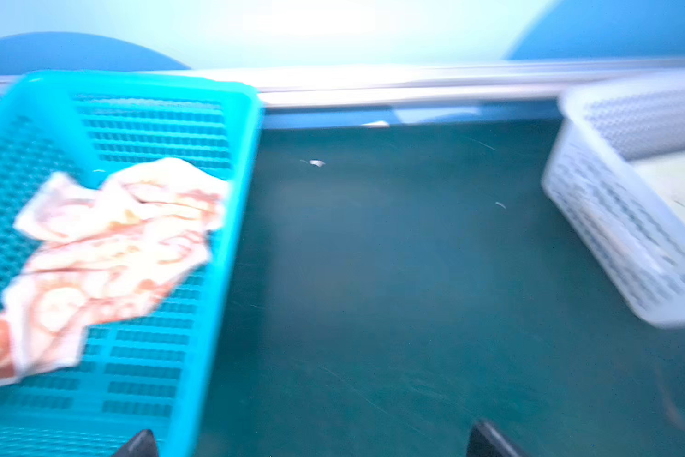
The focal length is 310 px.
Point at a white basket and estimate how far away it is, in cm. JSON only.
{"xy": [653, 114], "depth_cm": 35.8}
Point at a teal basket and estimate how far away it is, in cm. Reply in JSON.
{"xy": [4, 447], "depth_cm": 22.4}
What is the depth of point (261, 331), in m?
0.309
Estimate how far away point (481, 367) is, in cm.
30.0
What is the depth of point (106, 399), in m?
0.274
